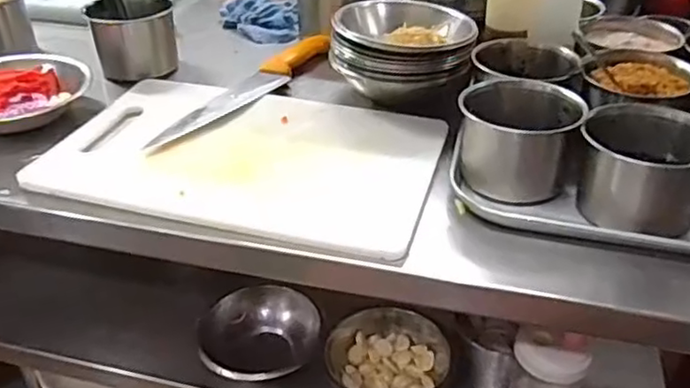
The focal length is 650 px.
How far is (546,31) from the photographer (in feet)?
2.594

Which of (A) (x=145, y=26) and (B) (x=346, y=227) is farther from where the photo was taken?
(A) (x=145, y=26)

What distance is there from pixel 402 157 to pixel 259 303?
33.7cm

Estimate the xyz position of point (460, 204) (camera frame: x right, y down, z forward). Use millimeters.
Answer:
(112, 10, 633)

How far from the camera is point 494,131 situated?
24.32 inches

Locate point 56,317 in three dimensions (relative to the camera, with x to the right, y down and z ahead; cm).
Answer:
(-47.8, 20.5, 108.3)

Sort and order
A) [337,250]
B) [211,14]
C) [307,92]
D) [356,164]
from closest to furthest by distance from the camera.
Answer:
[337,250] < [356,164] < [307,92] < [211,14]

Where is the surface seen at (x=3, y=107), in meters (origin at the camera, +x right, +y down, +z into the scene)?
(-0.405, -0.103, 0.775)

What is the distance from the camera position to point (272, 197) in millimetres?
642

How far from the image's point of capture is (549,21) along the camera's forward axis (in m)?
0.783

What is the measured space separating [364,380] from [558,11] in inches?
20.42

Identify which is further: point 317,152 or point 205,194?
point 317,152

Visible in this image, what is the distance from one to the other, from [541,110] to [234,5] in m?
0.575

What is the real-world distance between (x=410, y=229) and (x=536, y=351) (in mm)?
227

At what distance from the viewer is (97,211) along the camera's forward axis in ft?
2.109

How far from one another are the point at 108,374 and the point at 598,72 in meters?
0.765

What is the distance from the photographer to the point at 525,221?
603 mm

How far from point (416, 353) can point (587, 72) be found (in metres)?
0.423

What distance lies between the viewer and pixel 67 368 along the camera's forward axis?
3.260 ft

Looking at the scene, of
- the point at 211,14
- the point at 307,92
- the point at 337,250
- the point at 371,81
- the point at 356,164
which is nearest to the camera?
the point at 337,250

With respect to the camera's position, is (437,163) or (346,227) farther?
(437,163)

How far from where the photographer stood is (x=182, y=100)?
2.605 ft

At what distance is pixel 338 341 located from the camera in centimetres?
87.2
